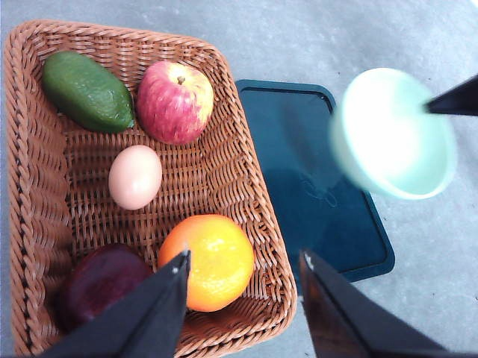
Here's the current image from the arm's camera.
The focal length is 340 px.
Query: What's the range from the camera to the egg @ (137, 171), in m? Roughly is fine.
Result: It's about 0.29 metres away.
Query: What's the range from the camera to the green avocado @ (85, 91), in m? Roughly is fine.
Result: It's about 0.29 metres away.
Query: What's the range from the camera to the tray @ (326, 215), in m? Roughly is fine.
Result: It's about 0.41 metres away.
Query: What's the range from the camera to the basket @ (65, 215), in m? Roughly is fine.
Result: It's about 0.28 metres away.
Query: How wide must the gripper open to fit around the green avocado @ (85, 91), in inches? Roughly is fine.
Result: Something like 2 inches.
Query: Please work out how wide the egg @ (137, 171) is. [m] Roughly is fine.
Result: I'd estimate 0.04 metres.
